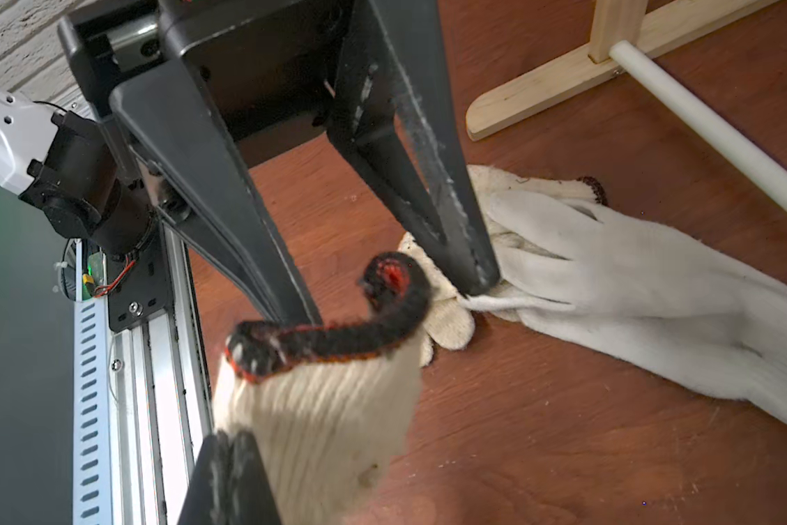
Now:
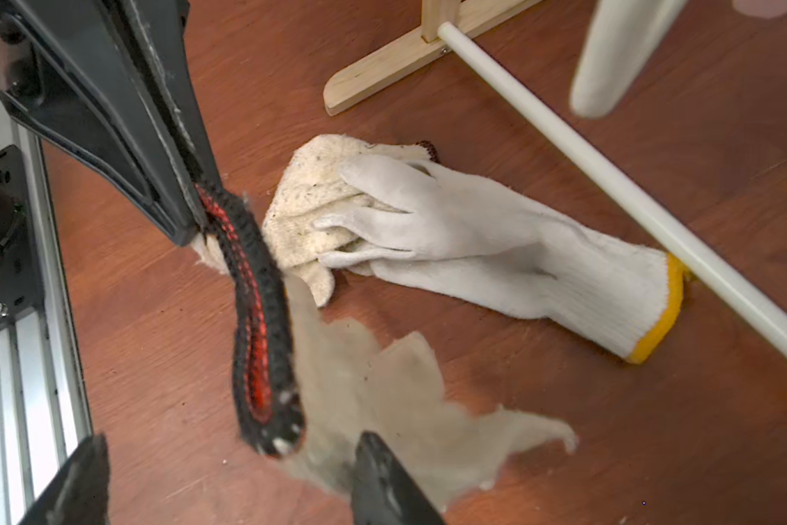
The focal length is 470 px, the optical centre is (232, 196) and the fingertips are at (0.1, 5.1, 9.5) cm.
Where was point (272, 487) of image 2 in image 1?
out of view
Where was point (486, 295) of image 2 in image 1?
[664, 363]
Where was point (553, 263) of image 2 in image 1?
[758, 338]
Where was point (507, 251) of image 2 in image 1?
[695, 317]
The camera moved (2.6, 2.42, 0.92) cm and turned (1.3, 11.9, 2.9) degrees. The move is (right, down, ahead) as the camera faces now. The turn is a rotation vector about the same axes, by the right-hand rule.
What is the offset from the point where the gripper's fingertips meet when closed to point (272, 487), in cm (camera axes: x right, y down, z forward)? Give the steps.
In image 1: out of view, so can't triangulate
Depth by eye ≈ 28.8 cm
Right of the camera ≈ 2.5 cm
Down from the camera ≈ 16.6 cm
Offset = (right, down, depth) − fingertips = (2.5, 16.6, 28.8) − (0.1, 5.1, 9.5) = (2.4, 11.5, 19.3) cm
Between the fingers? no
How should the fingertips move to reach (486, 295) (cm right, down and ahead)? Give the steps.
In image 1: (664, 363)
Lens distortion: small, but non-square pixels can throw off triangulation
Depth by eye ≈ 29.3 cm
Right of the camera ≈ 15.9 cm
Down from the camera ≈ 5.8 cm
Offset = (right, down, depth) − fingertips = (15.9, 5.8, 29.3) − (0.1, 5.1, 9.5) = (15.8, 0.7, 19.8) cm
Between the fingers? no
